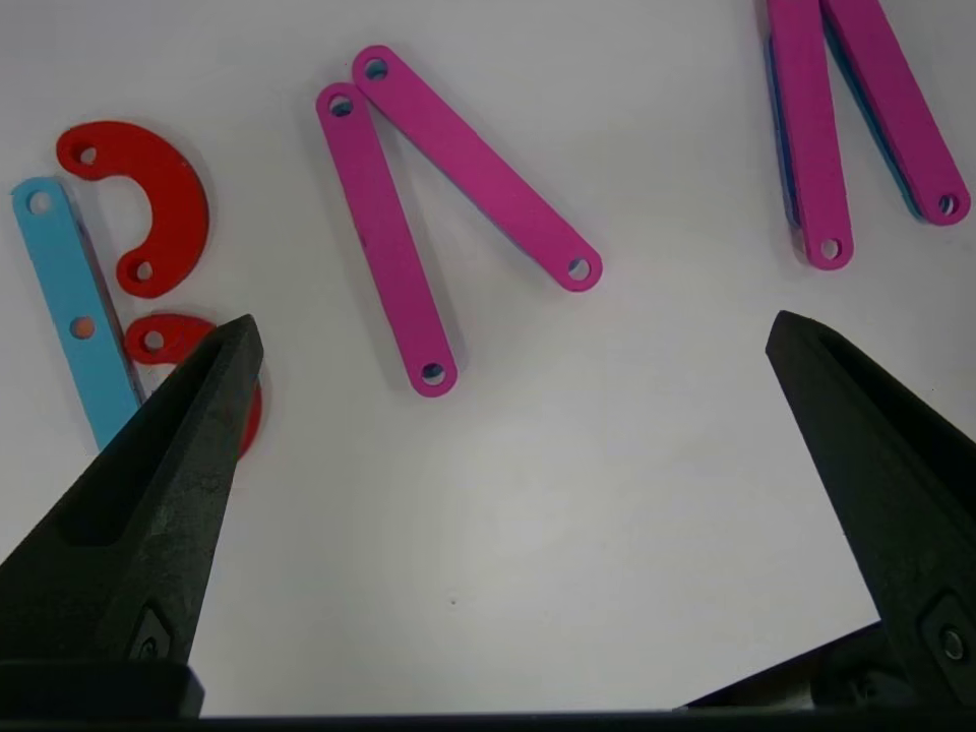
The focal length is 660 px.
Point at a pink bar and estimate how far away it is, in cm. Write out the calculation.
Position in the image: (348, 130)
Edge pixels: (335, 85), (438, 395)
Size in the image = √((438 − 335)² + (395 − 85)²) = 327 px
True size ≈ 13.2 cm
Depth = focal length × true size / size in the image = 660 × 13.2 / 327 = 26.6 cm
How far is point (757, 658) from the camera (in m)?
0.291
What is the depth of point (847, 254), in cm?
27.4
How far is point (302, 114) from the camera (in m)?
0.270
